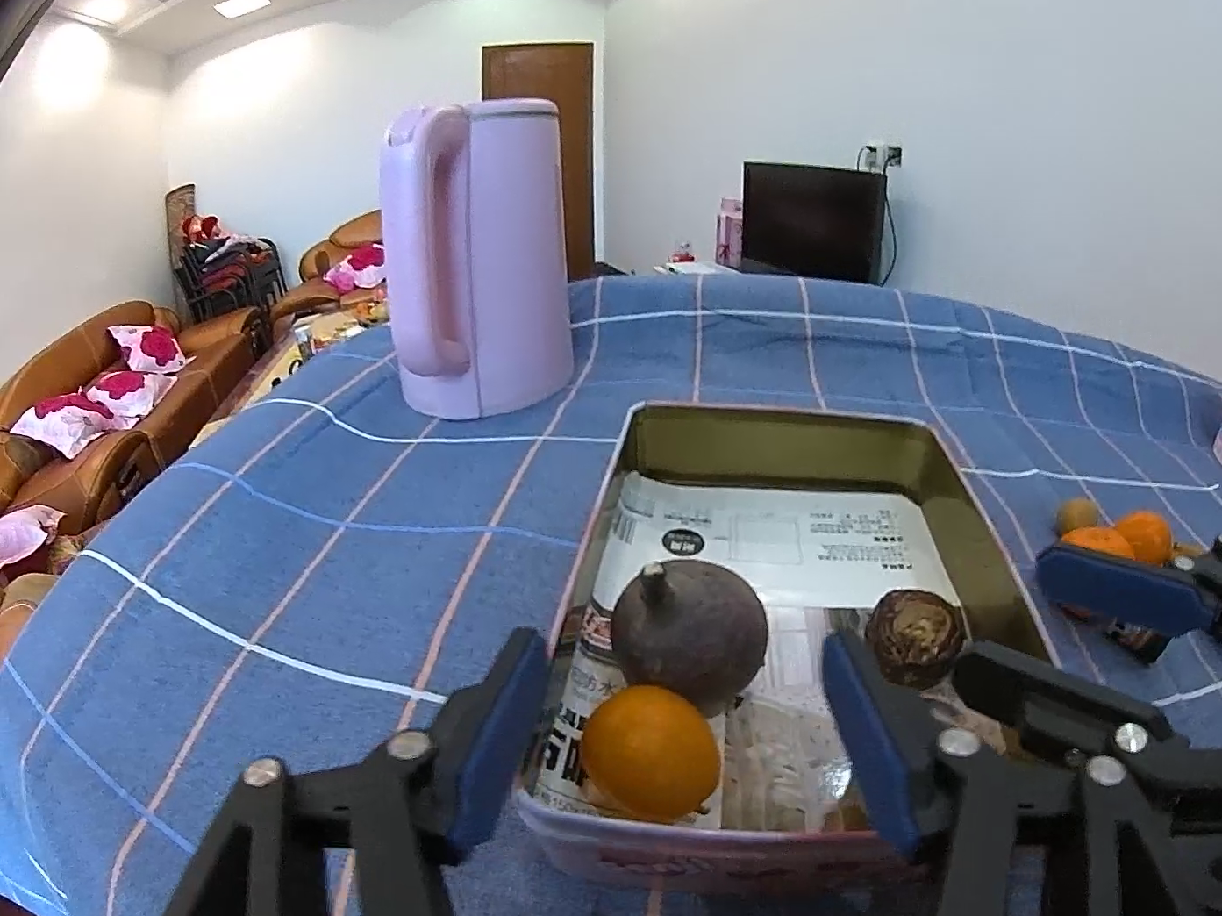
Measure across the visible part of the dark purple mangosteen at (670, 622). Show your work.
True span ≈ 4.8 cm
Endpoints: (617, 600), (763, 662)
Apparent span = √((763 - 617)² + (662 - 600)²) = 159 px
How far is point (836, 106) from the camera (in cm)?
151.3
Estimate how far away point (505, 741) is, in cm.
8.8
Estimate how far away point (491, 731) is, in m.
0.08
